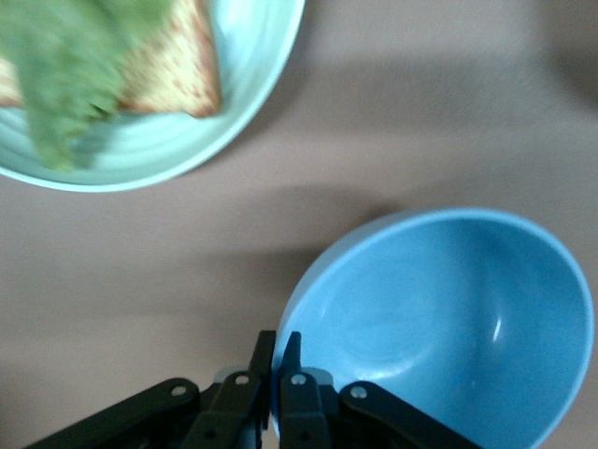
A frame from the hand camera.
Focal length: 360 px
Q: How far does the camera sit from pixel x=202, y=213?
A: 199 mm
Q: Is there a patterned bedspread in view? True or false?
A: false
